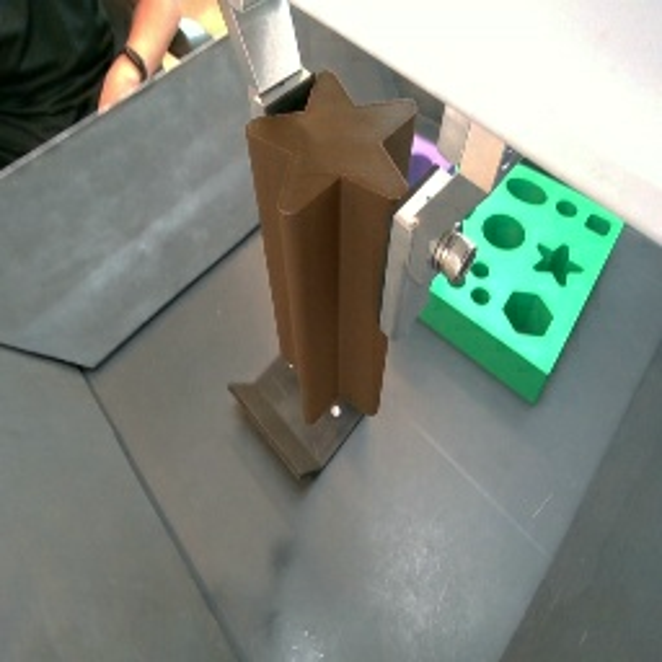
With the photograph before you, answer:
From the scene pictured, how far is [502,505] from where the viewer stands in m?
0.404

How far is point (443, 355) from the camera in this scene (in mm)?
493

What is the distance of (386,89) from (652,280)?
1.590ft

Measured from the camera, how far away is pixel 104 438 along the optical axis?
460mm

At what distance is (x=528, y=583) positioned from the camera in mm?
369

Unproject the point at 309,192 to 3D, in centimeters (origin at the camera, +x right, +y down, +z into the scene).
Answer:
(-0.4, -2.9, 11.2)

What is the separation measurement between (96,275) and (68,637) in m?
0.344

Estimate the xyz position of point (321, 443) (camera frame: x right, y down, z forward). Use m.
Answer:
(-0.002, 0.093, 0.446)

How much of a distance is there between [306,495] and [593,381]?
340 mm

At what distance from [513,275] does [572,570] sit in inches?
9.56

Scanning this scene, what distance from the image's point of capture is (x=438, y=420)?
1.489ft

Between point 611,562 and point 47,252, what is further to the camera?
point 47,252

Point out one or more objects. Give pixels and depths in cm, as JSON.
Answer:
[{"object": "board", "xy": [521, 283], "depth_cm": 47.0}, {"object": "fixture", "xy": [293, 422], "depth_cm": 46.1}]

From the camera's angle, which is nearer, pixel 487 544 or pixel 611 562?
pixel 611 562

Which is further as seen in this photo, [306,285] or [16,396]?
[16,396]

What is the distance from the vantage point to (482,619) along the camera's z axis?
0.359 m

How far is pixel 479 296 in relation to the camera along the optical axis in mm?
481

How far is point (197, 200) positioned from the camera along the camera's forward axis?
0.594 meters
